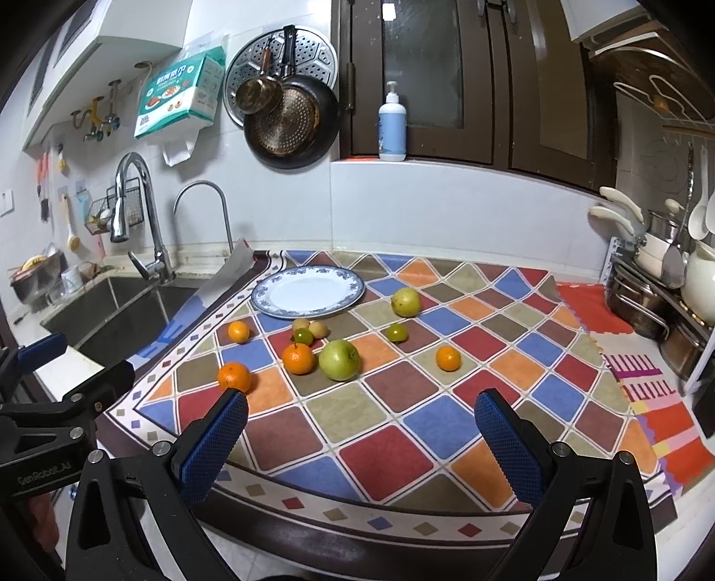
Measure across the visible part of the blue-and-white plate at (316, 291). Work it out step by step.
Actual size ≈ 22.0 cm
Opposite edges: (251, 294), (364, 289)
Size in the image = √((364 - 251)² + (294 - 289)²) = 113 px
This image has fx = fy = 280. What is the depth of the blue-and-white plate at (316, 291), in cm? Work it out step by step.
Depth = focal length · actual size / size in the image = 280 · 22.0 / 113 = 54.5 cm
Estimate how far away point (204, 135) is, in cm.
52.7
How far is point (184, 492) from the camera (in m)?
0.053
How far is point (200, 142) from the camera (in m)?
0.537
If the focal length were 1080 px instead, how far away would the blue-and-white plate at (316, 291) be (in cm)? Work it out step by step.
Depth = focal length · actual size / size in the image = 1080 · 22.0 / 113 = 210.3 cm
